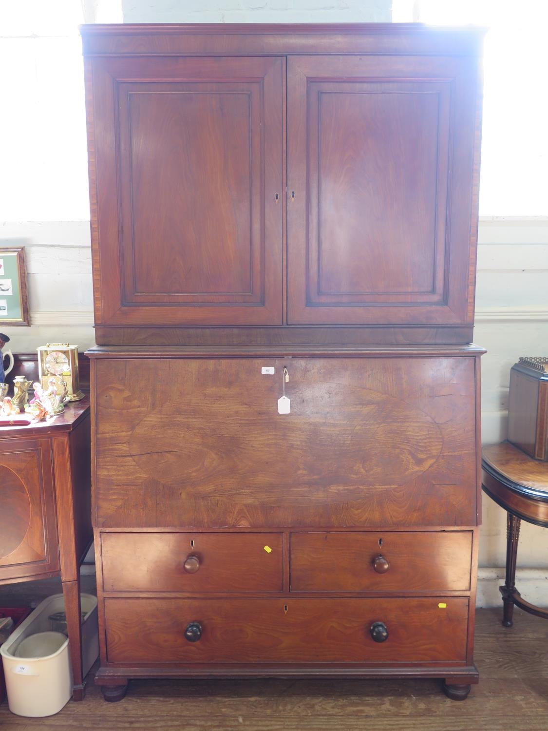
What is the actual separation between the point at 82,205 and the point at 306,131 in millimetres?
1261

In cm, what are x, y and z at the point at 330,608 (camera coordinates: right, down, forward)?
(20, 87, 194)

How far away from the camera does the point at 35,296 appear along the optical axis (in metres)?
2.50

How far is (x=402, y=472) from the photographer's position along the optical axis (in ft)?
6.10

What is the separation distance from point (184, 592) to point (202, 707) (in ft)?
1.45

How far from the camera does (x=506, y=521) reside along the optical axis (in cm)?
257

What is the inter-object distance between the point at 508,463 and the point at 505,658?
2.65ft

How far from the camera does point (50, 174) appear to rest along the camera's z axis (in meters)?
2.52

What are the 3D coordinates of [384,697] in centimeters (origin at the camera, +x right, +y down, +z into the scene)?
(41, 123, 202)

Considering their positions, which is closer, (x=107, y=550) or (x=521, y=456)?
(x=107, y=550)

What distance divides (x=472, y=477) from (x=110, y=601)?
135 centimetres

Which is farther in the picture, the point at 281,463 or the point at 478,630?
the point at 478,630

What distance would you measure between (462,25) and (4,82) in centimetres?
198

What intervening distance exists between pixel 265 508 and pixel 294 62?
57.8 inches

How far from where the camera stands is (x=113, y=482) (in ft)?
6.11

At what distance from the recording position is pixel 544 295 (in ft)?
8.18

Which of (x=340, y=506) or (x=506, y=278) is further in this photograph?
(x=506, y=278)

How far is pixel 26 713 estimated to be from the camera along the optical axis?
6.35 feet

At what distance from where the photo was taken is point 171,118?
1.77 m

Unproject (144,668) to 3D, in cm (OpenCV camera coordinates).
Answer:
(-47, 110, 197)

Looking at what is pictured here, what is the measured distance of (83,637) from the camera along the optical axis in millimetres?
2104
